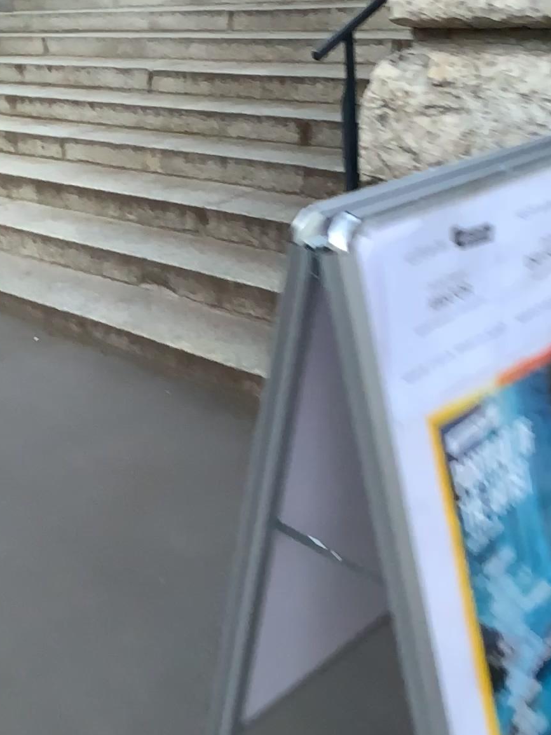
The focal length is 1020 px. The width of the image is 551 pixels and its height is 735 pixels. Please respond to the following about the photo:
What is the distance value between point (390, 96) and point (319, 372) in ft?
5.03

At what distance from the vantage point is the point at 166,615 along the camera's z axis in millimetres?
2356

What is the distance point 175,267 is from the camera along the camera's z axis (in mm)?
3957

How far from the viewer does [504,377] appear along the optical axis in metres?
1.23

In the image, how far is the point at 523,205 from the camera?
1.23 metres

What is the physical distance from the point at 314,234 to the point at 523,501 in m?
0.47

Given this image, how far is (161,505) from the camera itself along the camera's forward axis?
2776 mm

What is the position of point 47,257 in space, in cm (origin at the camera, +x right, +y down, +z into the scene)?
(-101, -48, 447)

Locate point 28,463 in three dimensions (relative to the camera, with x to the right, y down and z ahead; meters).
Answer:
(-0.72, 0.28, 3.01)

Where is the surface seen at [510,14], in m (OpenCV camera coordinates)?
(0.53, -0.80, 2.25)

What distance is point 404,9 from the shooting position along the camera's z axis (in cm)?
242

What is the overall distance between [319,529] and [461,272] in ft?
1.31

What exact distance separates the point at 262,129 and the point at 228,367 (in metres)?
1.59

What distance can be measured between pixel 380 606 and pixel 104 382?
1.99 m

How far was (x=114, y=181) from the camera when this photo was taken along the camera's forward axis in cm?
464

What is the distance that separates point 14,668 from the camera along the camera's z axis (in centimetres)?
220

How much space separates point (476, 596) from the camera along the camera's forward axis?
1.33 metres
